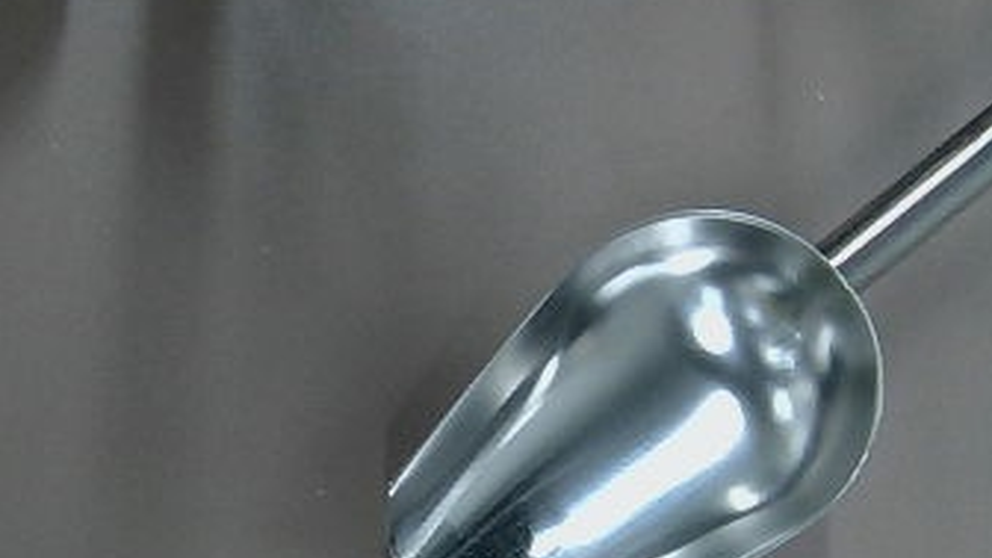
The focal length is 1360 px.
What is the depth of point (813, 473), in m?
0.387
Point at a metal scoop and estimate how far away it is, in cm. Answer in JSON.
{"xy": [668, 420], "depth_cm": 39.4}
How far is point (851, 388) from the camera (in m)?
0.383
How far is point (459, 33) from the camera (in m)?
0.436
